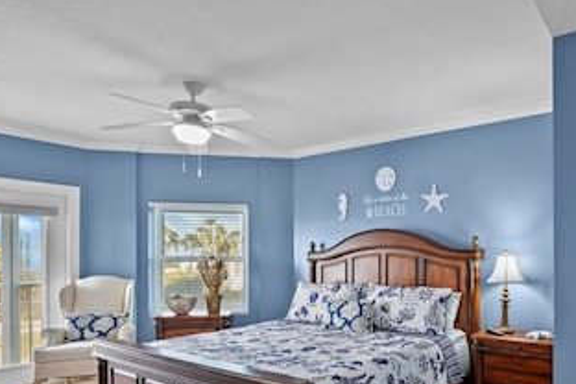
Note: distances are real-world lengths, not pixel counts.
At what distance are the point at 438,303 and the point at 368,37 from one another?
84.2 inches

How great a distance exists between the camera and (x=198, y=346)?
3.34 meters

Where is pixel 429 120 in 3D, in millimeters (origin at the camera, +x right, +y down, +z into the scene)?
(1355, -661, 4400)

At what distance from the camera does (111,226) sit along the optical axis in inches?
223

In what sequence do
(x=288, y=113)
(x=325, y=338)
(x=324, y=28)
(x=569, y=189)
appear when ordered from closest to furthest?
(x=569, y=189) < (x=324, y=28) < (x=325, y=338) < (x=288, y=113)

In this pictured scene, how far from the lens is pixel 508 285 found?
3.69 meters

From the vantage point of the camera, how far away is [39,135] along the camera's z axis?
544 centimetres

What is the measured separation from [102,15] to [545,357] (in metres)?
3.45

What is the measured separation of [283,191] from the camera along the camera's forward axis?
5839 millimetres

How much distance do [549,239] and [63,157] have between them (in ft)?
16.0

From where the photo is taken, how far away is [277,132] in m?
5.05

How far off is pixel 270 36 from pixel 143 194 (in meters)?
3.33

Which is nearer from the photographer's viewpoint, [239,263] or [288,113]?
[288,113]

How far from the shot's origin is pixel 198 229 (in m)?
5.80

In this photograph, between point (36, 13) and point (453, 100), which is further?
point (453, 100)

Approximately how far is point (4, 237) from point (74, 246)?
1.87ft

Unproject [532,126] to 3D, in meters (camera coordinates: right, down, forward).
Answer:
(2.07, -0.56, 3.76)

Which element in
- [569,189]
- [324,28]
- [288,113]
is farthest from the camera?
[288,113]

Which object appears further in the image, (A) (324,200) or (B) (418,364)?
(A) (324,200)

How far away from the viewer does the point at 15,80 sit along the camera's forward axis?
4.04 m

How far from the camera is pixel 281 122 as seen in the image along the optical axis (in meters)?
4.71

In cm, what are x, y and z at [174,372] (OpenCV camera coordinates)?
(-62, 103, 274)

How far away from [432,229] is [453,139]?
867mm
